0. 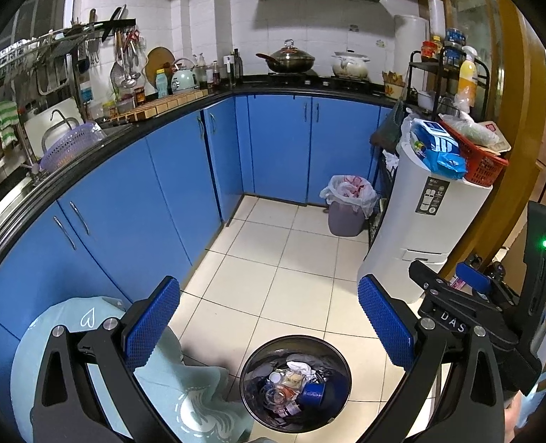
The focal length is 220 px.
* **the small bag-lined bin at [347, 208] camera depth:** 112cm
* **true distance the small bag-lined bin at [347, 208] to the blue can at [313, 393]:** 91cm
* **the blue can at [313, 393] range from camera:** 43cm
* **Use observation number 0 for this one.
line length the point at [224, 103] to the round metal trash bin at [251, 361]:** 114cm
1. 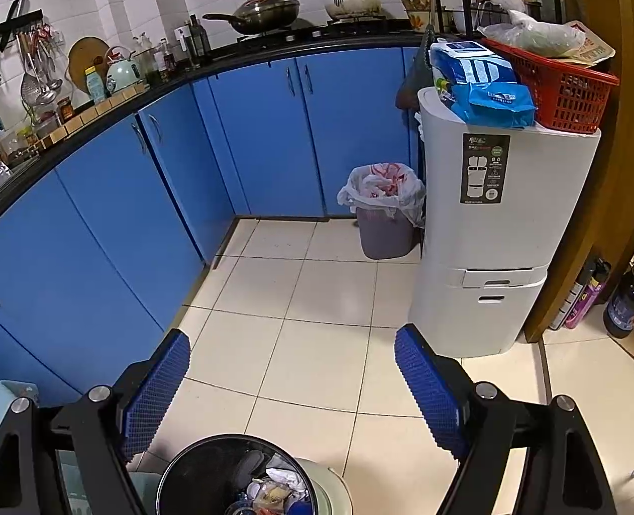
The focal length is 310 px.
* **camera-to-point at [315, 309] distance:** 107cm
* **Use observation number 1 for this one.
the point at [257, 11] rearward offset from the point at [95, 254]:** 26cm
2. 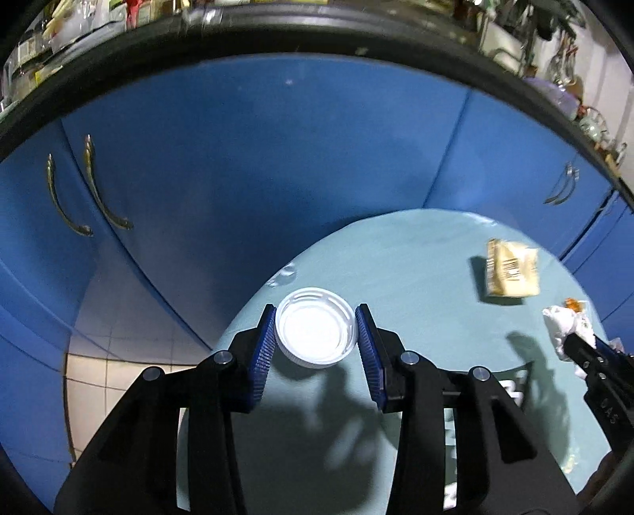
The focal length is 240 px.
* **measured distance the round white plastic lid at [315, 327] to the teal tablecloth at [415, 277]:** 13cm
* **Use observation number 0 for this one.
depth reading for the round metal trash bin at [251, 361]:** 38cm
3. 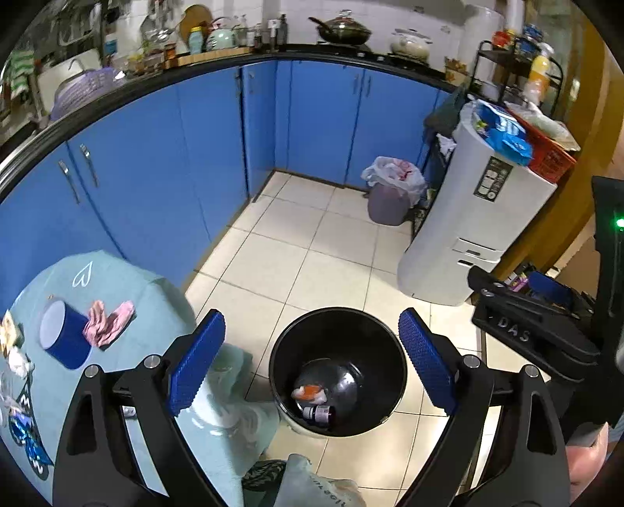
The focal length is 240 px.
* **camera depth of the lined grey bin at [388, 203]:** 114cm
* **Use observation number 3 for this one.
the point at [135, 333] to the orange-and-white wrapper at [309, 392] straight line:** 42cm
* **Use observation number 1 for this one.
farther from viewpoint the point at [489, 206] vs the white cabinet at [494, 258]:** the white cabinet at [494, 258]
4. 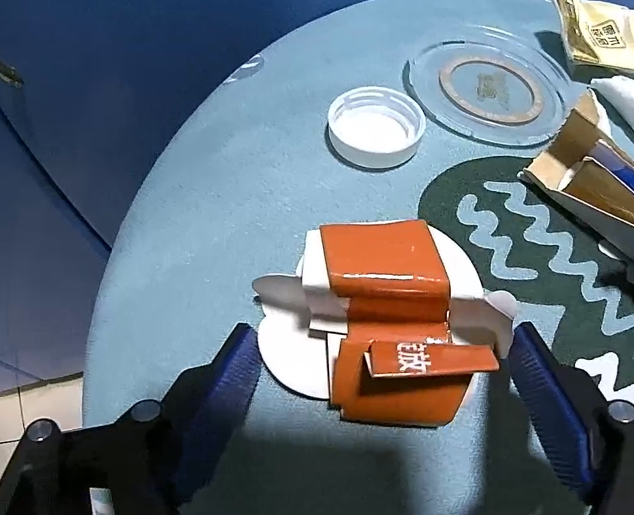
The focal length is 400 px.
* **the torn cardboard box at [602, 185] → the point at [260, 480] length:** 16cm
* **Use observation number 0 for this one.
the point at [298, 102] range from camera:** 105cm
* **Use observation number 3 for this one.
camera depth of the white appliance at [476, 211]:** 59cm
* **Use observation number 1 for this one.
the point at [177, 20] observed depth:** 113cm
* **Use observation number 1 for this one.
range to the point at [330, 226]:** 139cm
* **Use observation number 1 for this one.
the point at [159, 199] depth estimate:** 96cm
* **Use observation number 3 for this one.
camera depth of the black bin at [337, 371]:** 54cm
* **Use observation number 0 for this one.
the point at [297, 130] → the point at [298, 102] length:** 17cm
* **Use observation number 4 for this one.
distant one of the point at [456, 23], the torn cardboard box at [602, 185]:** the point at [456, 23]
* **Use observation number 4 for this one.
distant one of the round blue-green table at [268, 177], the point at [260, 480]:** the round blue-green table at [268, 177]
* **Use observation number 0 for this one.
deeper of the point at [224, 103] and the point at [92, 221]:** the point at [224, 103]
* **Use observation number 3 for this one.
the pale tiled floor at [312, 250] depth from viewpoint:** 110cm
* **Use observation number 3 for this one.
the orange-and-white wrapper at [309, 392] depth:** 49cm
